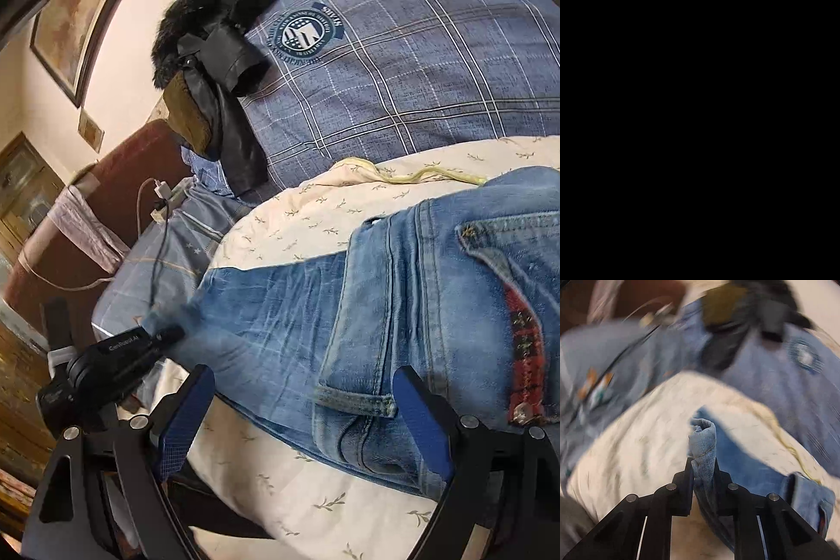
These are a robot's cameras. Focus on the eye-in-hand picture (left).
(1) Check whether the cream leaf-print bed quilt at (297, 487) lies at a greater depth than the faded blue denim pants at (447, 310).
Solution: yes
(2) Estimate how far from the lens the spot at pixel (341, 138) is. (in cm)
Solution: 42.5 cm
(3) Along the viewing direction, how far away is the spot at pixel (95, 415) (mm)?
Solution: 147 mm
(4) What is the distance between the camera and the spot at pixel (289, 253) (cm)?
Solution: 42.1 cm
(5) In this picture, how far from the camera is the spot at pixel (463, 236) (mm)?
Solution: 142 mm
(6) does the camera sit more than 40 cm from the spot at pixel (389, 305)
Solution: no
